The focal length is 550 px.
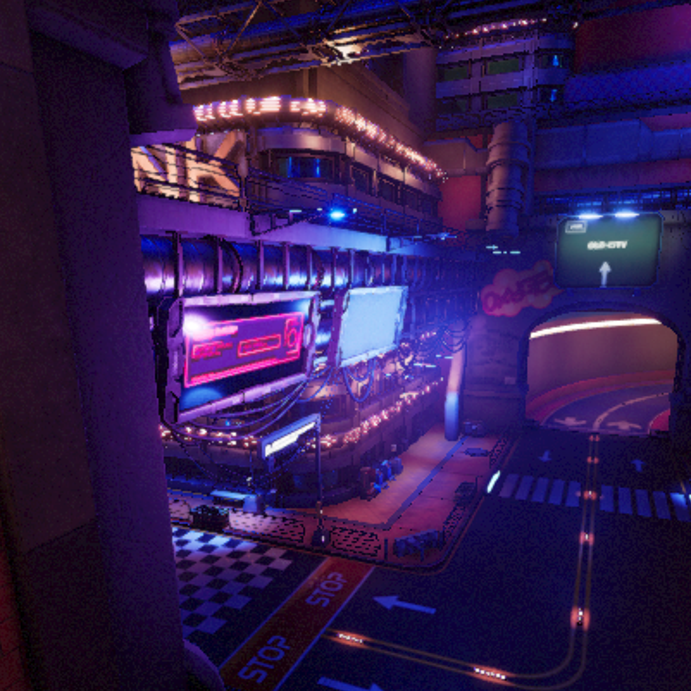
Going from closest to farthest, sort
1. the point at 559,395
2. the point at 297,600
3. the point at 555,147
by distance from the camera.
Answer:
1. the point at 297,600
2. the point at 555,147
3. the point at 559,395

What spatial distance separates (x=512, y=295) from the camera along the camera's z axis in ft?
156

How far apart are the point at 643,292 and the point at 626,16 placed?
25.9m

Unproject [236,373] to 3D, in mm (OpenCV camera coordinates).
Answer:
(-3027, 864, 15790)

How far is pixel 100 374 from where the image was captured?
10184mm

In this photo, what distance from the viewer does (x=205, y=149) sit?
1257 inches

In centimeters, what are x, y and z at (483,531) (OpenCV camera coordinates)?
(791, 1069, 3004)

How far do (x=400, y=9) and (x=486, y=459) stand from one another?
30184 mm

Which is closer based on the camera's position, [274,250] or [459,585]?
[274,250]

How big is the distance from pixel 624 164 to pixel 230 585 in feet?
140

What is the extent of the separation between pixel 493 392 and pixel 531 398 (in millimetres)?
11407

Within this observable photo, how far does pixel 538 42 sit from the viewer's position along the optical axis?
53623 mm

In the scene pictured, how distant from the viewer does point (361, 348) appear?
23821 mm

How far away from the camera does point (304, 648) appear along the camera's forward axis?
2051cm

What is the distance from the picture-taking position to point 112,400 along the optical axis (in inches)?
410

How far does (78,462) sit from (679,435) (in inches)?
1832

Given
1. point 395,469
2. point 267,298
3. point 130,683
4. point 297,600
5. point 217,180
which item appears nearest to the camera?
point 130,683

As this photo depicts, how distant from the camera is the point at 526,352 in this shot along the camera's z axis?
171 ft

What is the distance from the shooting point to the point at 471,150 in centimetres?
4942

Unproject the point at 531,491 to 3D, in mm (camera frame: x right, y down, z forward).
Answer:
(12596, 9957, 35602)

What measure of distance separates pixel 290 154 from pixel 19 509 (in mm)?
27411

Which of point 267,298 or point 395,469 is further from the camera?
point 395,469

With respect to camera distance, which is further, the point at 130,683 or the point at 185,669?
the point at 185,669
